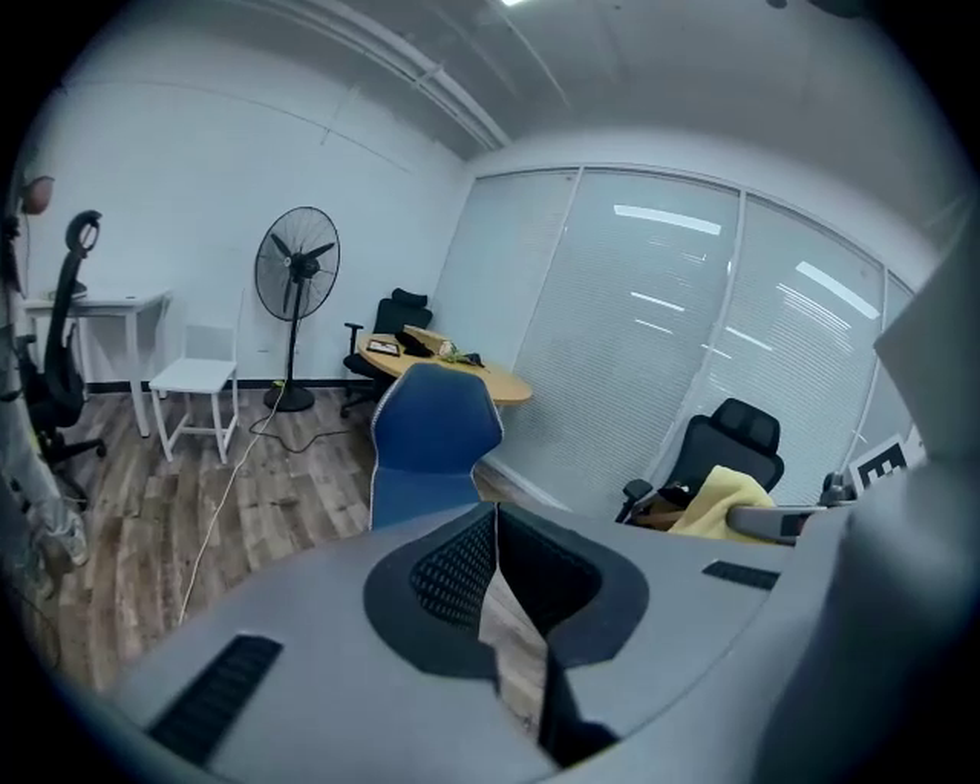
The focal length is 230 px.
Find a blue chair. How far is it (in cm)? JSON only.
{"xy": [426, 447], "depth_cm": 76.7}
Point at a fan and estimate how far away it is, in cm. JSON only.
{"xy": [296, 270], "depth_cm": 113.5}
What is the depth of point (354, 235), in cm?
146.1
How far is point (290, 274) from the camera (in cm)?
113.0
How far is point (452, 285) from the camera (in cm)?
194.0
